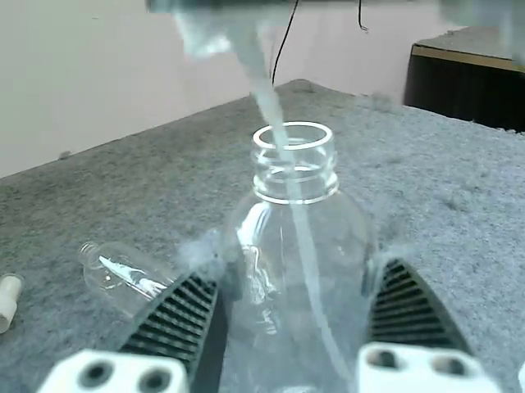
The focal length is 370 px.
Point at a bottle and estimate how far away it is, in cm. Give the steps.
Pixel: (119, 272)
Edges: (104, 295), (138, 249)
Span in the image = sqrt((138 - 104)^2 + (295 - 249)^2) = 57 px
Physical span ≈ 5.0 cm
Depth = focal length * physical span / span in the image = 370 * 5.0 / 57 = 32.5 cm
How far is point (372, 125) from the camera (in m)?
0.553
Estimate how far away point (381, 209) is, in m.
0.374
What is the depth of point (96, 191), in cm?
40.4
